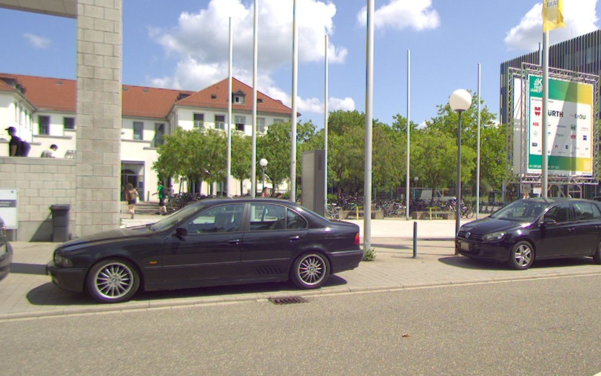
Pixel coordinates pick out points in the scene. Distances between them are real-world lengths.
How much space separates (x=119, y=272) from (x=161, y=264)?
0.54 meters

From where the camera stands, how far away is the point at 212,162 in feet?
112

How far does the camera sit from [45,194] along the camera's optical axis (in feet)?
45.5

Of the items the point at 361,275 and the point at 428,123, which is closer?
the point at 361,275

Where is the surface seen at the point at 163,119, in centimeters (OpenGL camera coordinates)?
(-1905, 933, -7380)

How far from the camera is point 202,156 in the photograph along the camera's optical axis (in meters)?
29.9

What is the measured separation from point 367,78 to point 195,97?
54324 millimetres

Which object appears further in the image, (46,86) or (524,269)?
(46,86)

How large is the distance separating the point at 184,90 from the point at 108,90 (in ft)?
196

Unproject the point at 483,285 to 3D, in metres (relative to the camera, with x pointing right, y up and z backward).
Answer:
(3.11, -1.60, -8.08)

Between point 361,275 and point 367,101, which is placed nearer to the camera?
point 361,275

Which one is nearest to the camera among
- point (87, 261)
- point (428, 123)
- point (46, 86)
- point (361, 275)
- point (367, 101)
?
point (87, 261)

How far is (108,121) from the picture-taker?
9.13 meters

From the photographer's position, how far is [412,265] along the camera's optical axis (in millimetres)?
9920

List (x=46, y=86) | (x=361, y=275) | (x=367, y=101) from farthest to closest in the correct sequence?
1. (x=46, y=86)
2. (x=367, y=101)
3. (x=361, y=275)

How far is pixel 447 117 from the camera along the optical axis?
50532 millimetres

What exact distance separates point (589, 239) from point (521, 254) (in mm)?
2104

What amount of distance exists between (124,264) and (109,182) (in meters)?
2.39

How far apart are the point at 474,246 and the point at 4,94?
5901 cm

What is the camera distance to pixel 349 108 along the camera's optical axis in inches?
3107

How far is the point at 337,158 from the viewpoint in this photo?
36.7 m

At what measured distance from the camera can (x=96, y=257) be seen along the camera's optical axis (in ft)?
23.2

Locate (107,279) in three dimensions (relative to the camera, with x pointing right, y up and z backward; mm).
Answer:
(-2576, -1189, -7167)
